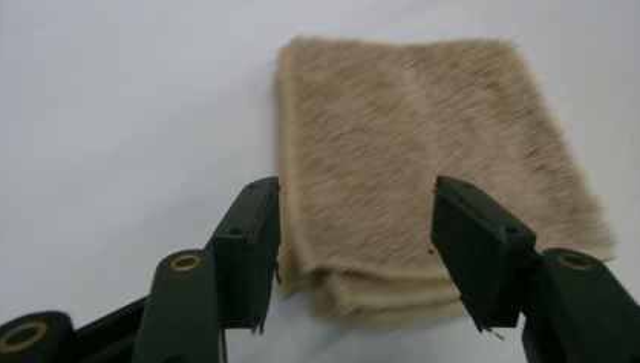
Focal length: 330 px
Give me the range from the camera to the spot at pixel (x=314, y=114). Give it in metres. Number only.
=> 0.176
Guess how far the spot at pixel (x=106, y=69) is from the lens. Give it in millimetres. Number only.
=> 184
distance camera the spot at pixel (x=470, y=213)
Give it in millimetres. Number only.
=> 80
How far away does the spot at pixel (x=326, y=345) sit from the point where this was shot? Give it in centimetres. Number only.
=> 12.7
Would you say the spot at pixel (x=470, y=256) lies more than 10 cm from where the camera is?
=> no
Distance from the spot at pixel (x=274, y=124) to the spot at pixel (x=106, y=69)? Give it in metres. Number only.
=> 0.101
